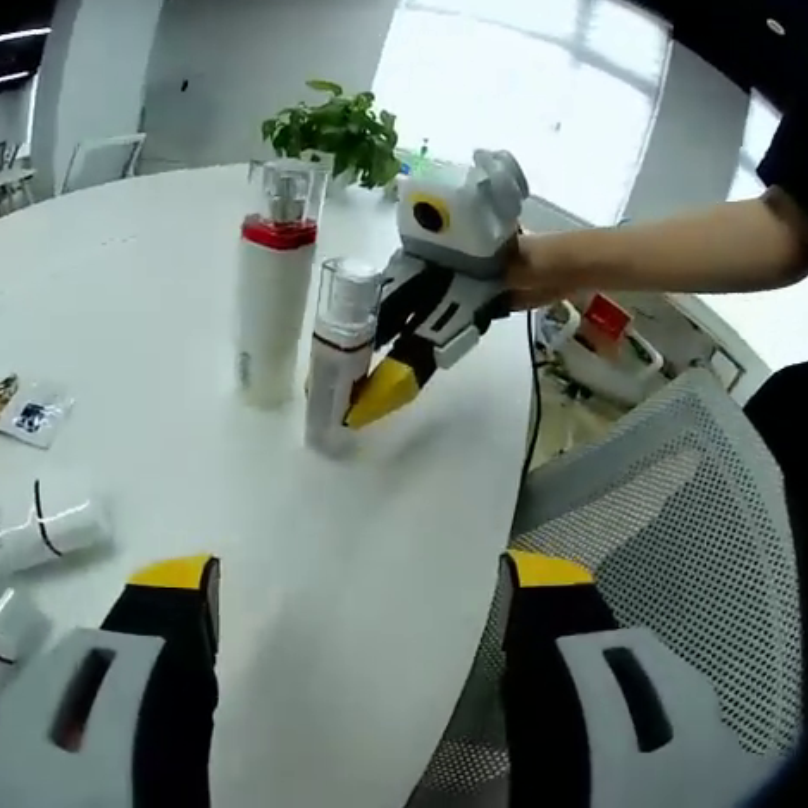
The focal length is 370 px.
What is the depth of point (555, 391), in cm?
160.7
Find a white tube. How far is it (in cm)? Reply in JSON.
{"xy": [61, 524], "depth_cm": 12.7}
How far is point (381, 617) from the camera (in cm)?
16.5
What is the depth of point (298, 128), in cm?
74.2
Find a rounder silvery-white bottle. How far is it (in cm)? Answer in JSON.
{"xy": [347, 309], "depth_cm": 17.6}
